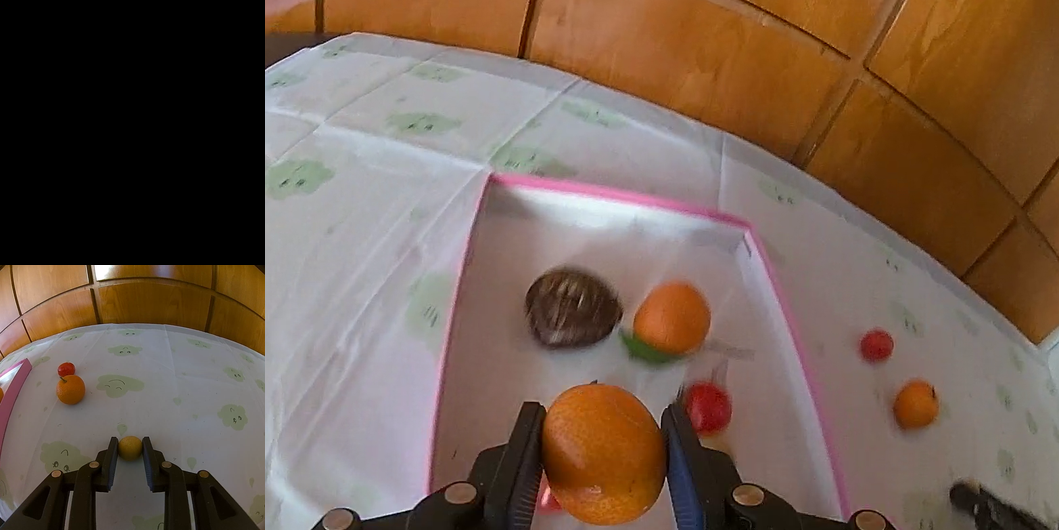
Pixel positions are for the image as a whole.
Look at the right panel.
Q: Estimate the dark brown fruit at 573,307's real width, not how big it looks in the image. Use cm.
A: 4.7
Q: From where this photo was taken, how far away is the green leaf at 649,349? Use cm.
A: 20.9
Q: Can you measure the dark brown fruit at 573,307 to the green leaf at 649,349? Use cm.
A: 4.5
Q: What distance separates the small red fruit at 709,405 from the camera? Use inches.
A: 7.5
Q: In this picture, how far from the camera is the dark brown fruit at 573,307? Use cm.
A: 20.0
